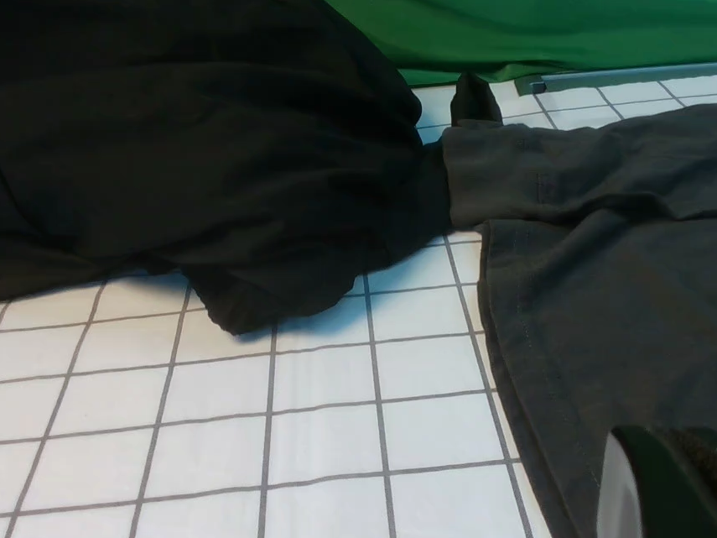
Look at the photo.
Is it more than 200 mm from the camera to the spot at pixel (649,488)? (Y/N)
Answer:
N
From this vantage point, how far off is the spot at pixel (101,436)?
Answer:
323 mm
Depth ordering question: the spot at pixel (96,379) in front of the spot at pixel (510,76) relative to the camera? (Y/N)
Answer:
Y
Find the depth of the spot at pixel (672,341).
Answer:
328 mm
